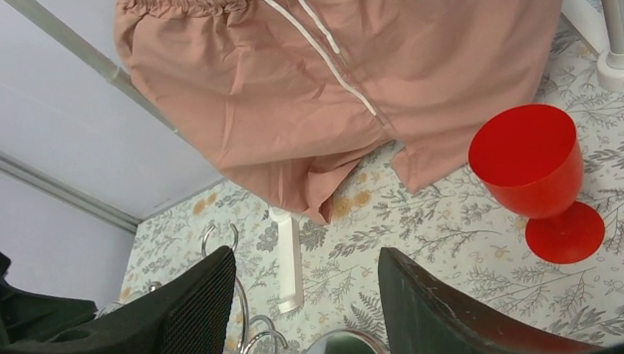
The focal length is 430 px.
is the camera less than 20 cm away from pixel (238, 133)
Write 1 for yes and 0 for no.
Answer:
0
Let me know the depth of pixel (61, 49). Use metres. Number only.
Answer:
0.693
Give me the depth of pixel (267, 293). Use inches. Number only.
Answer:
26.7
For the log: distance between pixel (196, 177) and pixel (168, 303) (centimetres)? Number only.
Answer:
88.8
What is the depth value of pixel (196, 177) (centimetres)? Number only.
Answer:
95.1
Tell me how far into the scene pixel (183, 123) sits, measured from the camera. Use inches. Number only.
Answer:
20.8
